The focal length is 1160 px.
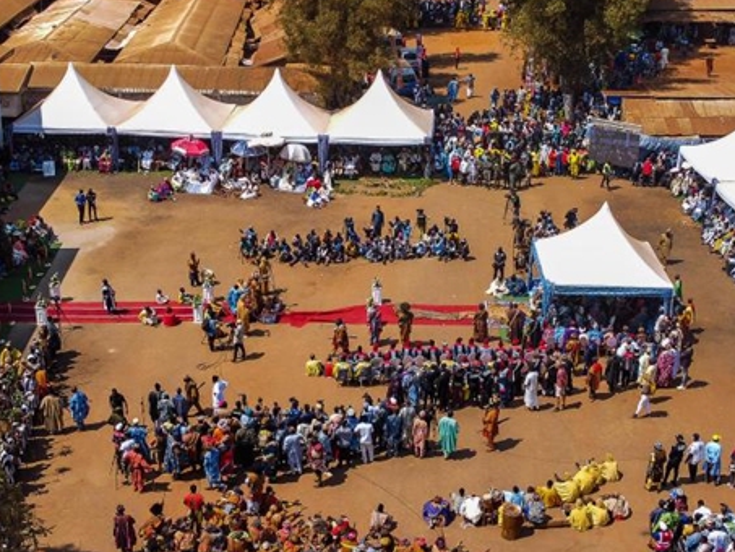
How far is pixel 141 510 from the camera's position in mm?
20069

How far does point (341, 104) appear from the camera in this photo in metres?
41.2

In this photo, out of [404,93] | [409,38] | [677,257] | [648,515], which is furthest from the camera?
[409,38]

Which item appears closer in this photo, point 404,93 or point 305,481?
point 305,481

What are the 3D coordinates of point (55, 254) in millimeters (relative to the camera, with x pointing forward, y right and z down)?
(30807, -8243, -580)

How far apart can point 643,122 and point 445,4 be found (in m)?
25.0

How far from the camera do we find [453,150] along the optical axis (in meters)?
36.7

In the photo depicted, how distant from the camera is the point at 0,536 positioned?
1516 cm

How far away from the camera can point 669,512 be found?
1838 centimetres

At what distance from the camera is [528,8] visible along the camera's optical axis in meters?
40.5

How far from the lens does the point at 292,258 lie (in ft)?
99.6

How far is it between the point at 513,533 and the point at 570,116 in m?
24.4

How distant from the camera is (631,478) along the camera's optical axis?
2102cm

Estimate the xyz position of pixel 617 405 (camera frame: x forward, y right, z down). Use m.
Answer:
(23.54, 5.06, 2.61)

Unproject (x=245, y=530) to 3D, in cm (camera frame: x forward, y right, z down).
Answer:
(1891, -198, 413)

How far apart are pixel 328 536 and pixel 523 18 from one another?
2637cm

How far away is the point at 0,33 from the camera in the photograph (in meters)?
48.2

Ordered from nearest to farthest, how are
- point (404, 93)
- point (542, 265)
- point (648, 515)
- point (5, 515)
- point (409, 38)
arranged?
point (5, 515)
point (648, 515)
point (542, 265)
point (404, 93)
point (409, 38)

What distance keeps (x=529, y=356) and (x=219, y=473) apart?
7.10 m

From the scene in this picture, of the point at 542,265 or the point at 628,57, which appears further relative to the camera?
the point at 628,57

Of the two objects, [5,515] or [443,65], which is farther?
[443,65]

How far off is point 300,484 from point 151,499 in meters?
2.64

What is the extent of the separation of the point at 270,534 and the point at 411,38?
4064cm
